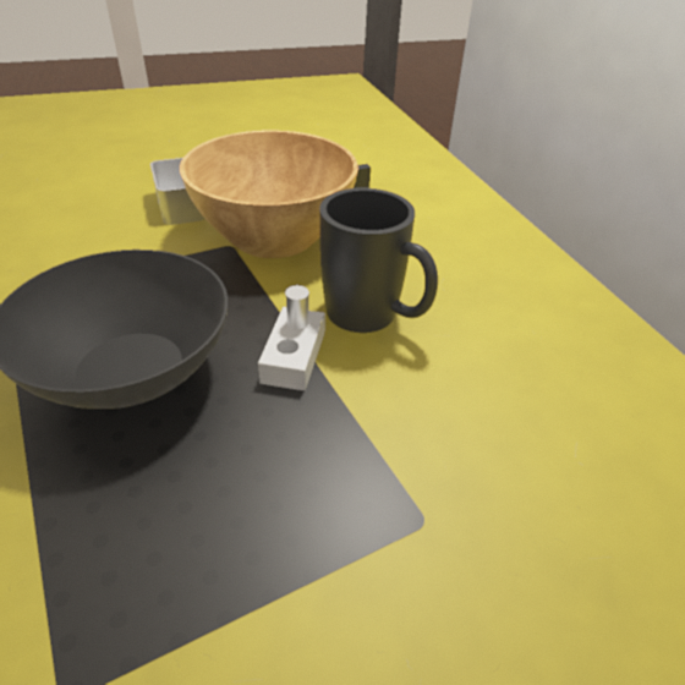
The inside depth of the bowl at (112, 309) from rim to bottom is 5.3 centimetres.
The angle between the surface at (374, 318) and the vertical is 7 deg.
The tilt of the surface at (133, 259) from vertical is 16 deg.
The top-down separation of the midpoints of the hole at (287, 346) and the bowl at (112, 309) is 11.6 centimetres.
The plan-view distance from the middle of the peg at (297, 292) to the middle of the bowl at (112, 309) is 12.7 centimetres.
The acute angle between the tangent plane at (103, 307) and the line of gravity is 42 deg.
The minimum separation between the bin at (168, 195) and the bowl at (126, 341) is 13.8 centimetres.
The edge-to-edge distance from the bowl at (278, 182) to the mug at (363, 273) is 2.9 centimetres.
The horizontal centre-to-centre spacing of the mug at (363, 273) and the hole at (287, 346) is 9.1 centimetres.
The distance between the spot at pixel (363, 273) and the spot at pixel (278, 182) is 22.9 centimetres.
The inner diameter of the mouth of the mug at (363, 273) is 6.2 centimetres.
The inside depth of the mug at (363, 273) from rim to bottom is 9.2 centimetres.
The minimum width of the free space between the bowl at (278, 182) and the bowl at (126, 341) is 6.0 centimetres.
